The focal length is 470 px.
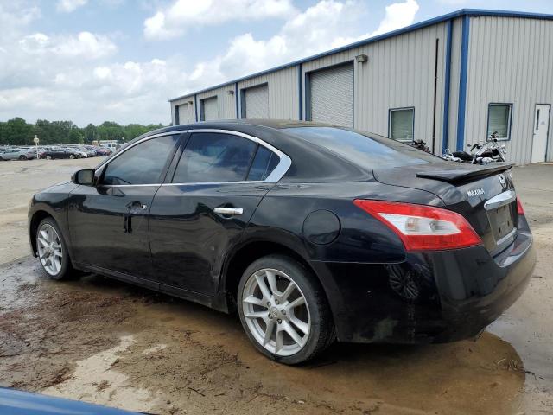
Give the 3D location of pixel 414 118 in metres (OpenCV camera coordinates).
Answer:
(4.48, -2.91, 15.16)

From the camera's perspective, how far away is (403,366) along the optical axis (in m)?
2.83

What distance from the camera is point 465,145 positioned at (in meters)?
13.6

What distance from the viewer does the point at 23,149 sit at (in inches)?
2127

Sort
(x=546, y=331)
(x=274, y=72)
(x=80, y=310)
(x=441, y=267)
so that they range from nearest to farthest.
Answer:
(x=441, y=267), (x=546, y=331), (x=80, y=310), (x=274, y=72)

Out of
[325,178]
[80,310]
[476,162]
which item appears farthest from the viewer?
[476,162]

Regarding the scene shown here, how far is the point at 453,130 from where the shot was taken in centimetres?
1388

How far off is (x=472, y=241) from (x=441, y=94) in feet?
42.7

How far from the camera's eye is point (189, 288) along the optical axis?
10.8 feet

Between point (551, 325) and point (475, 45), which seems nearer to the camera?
point (551, 325)

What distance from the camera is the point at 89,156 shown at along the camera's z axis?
5525 cm

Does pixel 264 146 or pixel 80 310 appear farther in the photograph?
pixel 80 310

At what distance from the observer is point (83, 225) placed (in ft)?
13.5

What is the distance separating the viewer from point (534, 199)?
868cm

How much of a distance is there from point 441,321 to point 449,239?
40 centimetres

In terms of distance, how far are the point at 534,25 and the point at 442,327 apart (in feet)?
50.3

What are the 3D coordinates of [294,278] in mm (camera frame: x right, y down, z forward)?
(101, 407, 2664)

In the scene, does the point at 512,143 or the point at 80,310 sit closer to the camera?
the point at 80,310

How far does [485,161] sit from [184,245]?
8541 mm

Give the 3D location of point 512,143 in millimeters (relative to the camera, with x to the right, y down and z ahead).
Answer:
(7570, -2062, 14930)

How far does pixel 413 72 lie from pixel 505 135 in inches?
139

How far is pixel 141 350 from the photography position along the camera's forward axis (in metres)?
3.11

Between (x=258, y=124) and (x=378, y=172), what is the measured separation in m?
0.98
